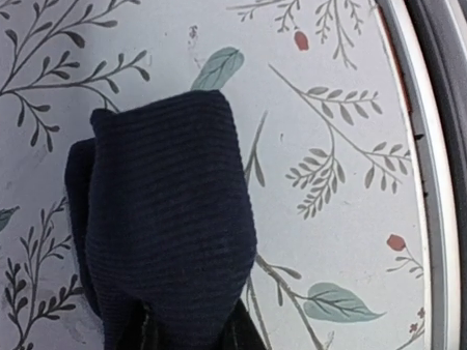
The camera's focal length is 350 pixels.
To push the metal rail seen at column 451, row 149 out of the shot without it ever being centred, should the camera turn left or right?
=> left
Does moving the dark underwear seen at column 166, row 211 a short way to the left in the image take it farther from the metal rail seen at column 451, row 149?
=> yes
If the camera may only move in a straight line, which of the metal rail seen at column 451, row 149 or the dark underwear seen at column 166, row 211 is the longer trip to bump?
=> the metal rail
When rendering a z-buffer whose values increase with distance from the camera, which has the larger value, the dark underwear seen at column 166, row 211 or the metal rail seen at column 451, row 149?
=> the metal rail
